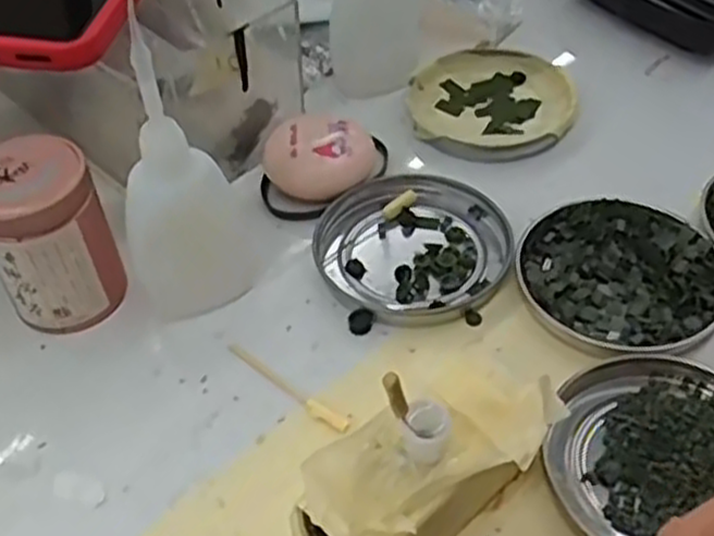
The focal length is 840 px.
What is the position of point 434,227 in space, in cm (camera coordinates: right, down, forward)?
(3.3, -1.8, 36.0)

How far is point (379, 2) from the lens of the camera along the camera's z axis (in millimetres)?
398

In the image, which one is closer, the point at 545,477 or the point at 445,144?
the point at 545,477

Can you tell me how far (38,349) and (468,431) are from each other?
17.3cm

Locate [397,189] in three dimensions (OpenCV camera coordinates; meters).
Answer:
(0.018, -0.035, 0.372)

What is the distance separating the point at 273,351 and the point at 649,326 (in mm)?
141

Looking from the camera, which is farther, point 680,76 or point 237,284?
point 680,76

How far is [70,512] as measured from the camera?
0.28 meters

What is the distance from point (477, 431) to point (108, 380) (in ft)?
0.46

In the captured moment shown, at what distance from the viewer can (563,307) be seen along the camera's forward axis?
32.1cm

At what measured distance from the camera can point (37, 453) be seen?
292 mm

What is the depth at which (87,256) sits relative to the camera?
0.31 m

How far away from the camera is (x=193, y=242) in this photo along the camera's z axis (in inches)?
12.16

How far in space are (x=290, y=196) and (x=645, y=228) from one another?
150mm

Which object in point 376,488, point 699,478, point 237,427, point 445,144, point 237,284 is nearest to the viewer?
point 376,488

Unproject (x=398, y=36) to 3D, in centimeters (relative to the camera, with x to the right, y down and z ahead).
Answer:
(2.0, -11.3, 41.0)

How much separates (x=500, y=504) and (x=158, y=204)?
6.08 inches

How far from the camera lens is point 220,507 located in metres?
0.28

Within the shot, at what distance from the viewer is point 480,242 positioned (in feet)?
1.15

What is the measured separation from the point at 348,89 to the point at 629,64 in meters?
0.15

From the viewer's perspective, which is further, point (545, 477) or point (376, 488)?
point (545, 477)

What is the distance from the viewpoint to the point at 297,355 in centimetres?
31.8

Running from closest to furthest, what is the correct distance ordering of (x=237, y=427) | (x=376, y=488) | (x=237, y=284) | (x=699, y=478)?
(x=376, y=488) → (x=699, y=478) → (x=237, y=427) → (x=237, y=284)
